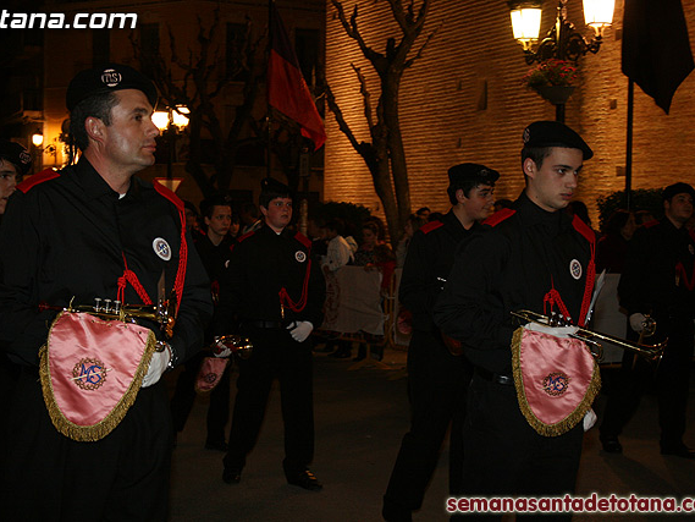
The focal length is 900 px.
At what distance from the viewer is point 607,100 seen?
62.0ft

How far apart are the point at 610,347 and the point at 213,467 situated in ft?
18.8

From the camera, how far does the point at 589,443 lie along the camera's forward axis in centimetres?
848

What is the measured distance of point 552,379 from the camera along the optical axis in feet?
12.8

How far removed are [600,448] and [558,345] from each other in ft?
16.5

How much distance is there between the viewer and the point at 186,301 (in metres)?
3.76

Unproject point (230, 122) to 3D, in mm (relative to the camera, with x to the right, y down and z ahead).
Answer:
(-6108, -7190, 46871)

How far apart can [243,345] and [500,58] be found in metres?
16.9

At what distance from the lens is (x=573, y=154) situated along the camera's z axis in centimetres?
416

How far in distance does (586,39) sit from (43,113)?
41.2m

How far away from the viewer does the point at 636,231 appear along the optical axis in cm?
827

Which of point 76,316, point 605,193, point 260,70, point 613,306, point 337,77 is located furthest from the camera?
point 260,70

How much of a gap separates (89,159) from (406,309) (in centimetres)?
319

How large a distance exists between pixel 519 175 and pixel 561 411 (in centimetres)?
1740

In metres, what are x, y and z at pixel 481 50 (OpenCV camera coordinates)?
(3.34, -5.23, 22.39)

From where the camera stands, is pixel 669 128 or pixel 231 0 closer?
pixel 669 128

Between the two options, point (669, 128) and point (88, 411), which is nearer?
point (88, 411)

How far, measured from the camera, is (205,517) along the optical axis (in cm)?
635

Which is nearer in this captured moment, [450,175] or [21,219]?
[21,219]

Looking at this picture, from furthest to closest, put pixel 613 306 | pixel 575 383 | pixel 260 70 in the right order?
pixel 260 70
pixel 613 306
pixel 575 383

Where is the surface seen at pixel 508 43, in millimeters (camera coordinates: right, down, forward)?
(3852, -5195, 21503)

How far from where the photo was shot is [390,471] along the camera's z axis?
7.61 meters

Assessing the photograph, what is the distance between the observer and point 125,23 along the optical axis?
47.4 meters
